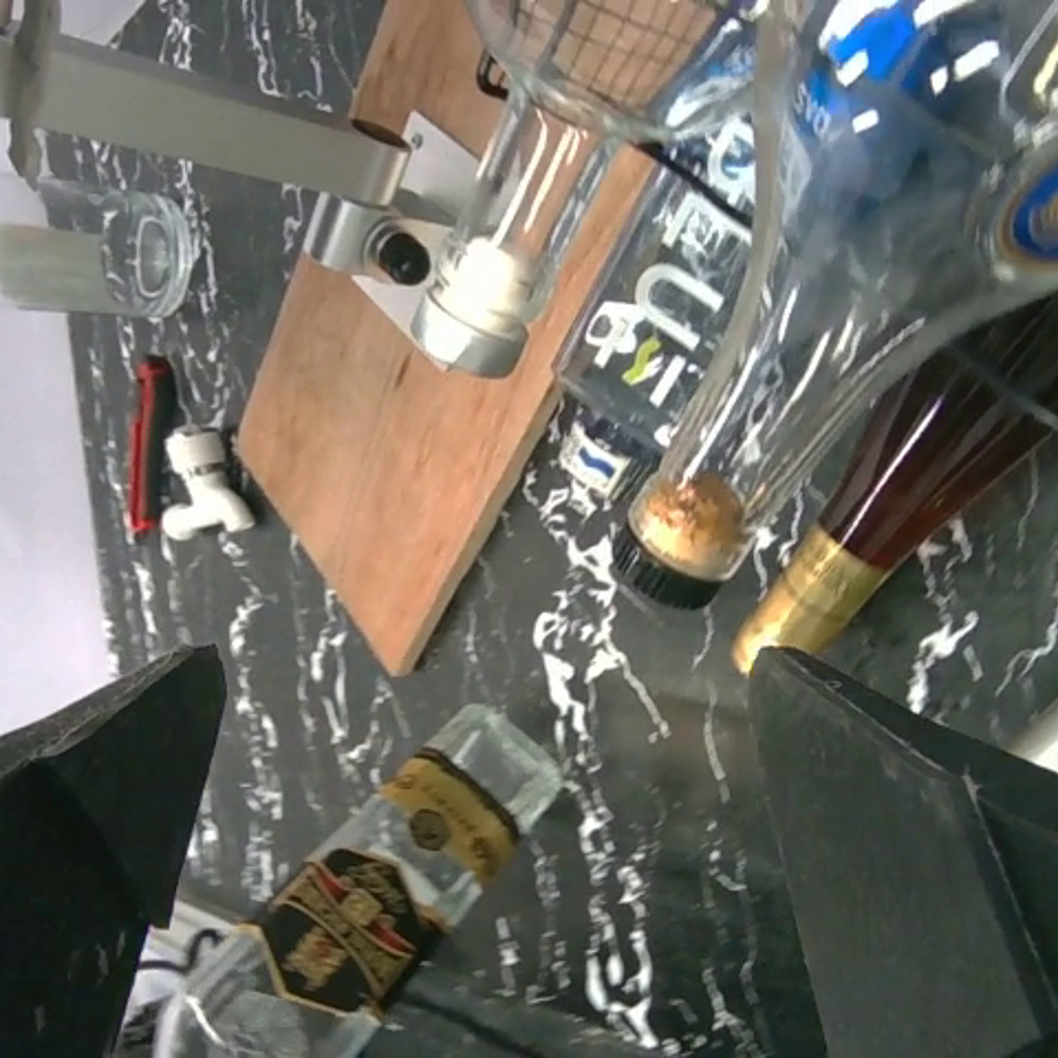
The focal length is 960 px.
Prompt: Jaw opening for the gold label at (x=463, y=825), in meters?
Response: Around 0.040 m, I'd say.

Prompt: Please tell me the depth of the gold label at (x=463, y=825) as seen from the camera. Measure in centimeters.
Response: About 43.0 cm from the camera.

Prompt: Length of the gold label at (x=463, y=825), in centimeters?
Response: That's around 6.3 cm.

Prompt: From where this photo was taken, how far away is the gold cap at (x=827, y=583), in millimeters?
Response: Approximately 322 mm.

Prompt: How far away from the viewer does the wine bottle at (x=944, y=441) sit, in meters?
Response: 0.289 m from the camera.

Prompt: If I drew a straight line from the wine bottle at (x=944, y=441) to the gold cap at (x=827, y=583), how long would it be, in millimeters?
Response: I'd say 60 mm.

